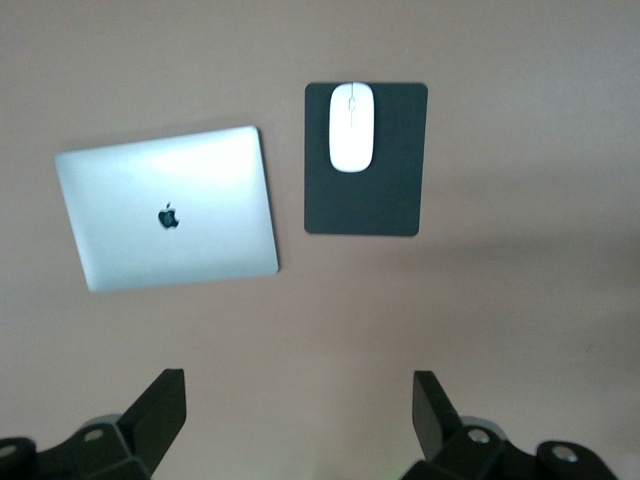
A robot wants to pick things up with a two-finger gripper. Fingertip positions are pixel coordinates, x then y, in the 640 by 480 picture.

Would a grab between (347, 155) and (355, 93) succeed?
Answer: No

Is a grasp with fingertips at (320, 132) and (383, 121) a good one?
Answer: Yes

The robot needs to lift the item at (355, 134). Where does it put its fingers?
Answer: [[323, 130], [379, 128]]

